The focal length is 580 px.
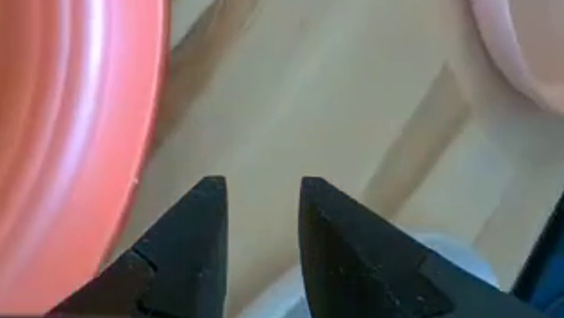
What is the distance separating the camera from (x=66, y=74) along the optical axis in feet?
0.43

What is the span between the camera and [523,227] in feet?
1.01

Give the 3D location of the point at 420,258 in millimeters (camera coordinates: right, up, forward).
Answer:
(17, -12, 77)

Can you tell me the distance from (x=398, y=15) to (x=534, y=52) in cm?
9.8

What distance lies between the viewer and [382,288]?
0.227ft

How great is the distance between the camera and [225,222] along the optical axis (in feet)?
0.30

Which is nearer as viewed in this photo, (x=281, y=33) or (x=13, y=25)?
(x=13, y=25)

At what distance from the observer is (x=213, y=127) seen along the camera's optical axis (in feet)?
0.54

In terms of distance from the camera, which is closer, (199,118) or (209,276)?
(209,276)

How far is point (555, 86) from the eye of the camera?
284 mm

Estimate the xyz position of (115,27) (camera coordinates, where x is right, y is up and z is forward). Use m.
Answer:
(-0.039, 0.030, 0.128)

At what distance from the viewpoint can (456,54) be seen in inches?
9.29

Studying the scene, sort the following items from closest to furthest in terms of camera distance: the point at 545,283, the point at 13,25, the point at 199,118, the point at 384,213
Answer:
1. the point at 13,25
2. the point at 199,118
3. the point at 384,213
4. the point at 545,283

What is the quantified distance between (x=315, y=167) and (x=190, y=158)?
0.05 meters

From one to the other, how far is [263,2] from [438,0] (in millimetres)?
85

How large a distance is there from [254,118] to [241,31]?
0.088 ft

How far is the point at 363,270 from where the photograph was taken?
74 millimetres

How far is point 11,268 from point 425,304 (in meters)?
0.10

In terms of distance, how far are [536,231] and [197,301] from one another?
289 millimetres

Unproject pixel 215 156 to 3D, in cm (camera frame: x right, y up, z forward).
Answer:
(-2.0, 0.1, 16.8)

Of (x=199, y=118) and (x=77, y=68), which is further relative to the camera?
(x=199, y=118)

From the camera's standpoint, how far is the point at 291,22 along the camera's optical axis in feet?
0.57

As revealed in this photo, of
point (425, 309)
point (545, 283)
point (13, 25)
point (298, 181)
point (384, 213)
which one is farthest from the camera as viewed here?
point (545, 283)
